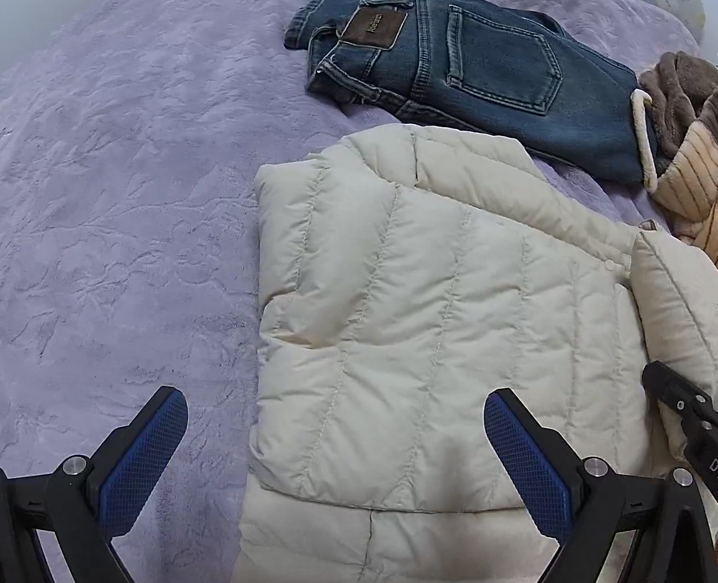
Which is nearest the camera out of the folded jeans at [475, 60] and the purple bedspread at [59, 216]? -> The purple bedspread
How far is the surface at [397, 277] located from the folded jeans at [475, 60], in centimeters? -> 27.3 centimetres
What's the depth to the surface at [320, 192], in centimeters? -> 16.9 centimetres
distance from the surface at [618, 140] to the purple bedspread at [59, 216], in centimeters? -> 51.8 centimetres
